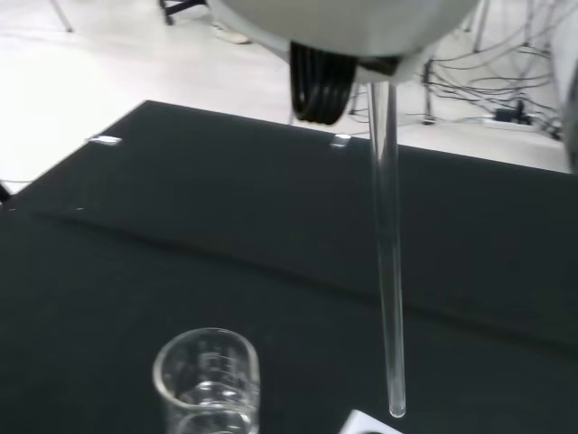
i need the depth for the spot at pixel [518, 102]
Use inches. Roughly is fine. 107 in from the camera.
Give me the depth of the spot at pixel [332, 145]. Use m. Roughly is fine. Roughly 0.83 m from the viewpoint.
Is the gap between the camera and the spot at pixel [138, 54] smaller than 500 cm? Yes.
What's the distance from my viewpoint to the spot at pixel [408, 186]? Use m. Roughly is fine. 0.74 m or so.
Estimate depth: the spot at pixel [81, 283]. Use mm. That's 574 mm.
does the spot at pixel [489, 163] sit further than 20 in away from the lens Yes.
